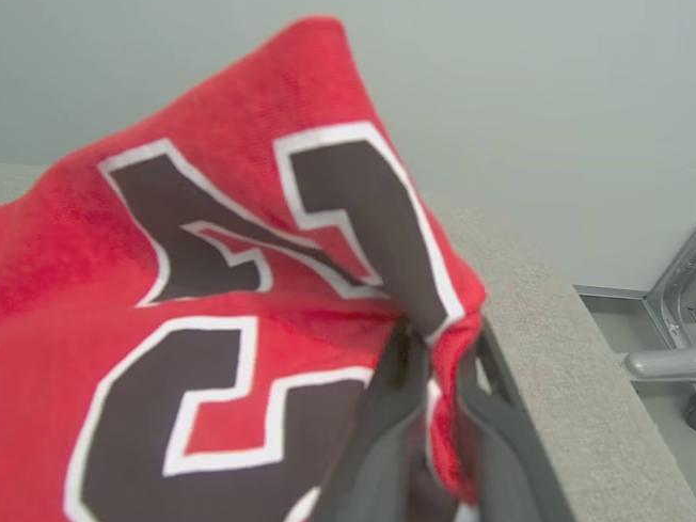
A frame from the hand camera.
<question>Which is closest to the camera between point x=515, y=315 and point x=558, y=242?
A. point x=515, y=315 B. point x=558, y=242</question>
<answer>A. point x=515, y=315</answer>
<question>Taking depth into account, what's the distance between point x=515, y=315 and point x=428, y=59?
A. 0.18 m B. 0.35 m C. 0.71 m D. 1.43 m</question>
<answer>B. 0.35 m</answer>
<question>Estimate the real-world distance between point x=123, y=89 and point x=30, y=63.
A. 0.04 m B. 0.08 m C. 0.02 m</question>
<answer>B. 0.08 m</answer>
<question>Tell me the distance between the camera and point x=572, y=349.
A. 0.27 m B. 0.54 m C. 0.13 m</question>
<answer>A. 0.27 m</answer>
<question>What's the distance to point x=30, y=63 from the camera position?
A. 0.54 m B. 1.13 m</question>
<answer>A. 0.54 m</answer>
<question>How far into the scene is point x=123, y=89, counting from the camera?
A. 0.95 m B. 1.61 m C. 0.56 m</question>
<answer>C. 0.56 m</answer>
<question>Tell me the distance between the camera and point x=428, y=59.
A. 0.54 m B. 0.17 m C. 0.31 m D. 0.95 m</question>
<answer>A. 0.54 m</answer>
